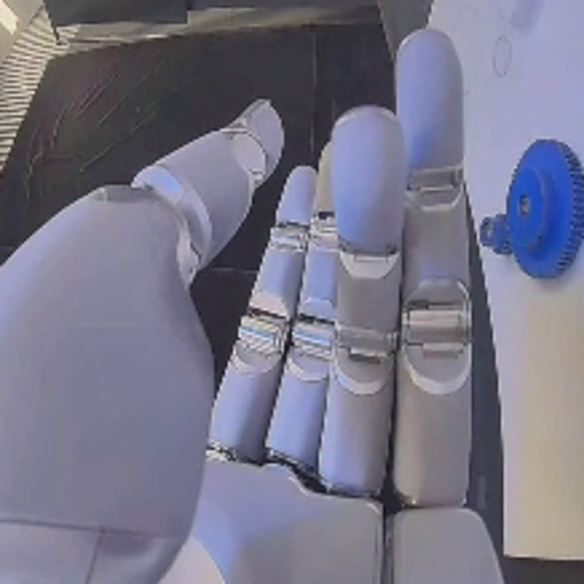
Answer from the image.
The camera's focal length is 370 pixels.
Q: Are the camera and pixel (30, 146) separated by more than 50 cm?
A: Yes
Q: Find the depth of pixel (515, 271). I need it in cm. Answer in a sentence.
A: From where the picture was taken, pixel (515, 271) is about 21.8 cm away.
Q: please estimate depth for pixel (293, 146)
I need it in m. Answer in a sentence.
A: Pixel (293, 146) lies at roughly 0.859 m from the camera.
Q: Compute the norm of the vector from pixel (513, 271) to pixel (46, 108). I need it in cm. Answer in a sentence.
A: The segment joining pixel (513, 271) and pixel (46, 108) has a length of 130.2 cm.
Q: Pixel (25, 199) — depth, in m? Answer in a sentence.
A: Seen from the camera, pixel (25, 199) lies at a depth of 0.826 m.
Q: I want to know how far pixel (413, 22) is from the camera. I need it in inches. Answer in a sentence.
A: Pixel (413, 22) sits 14.8 in from the camera.
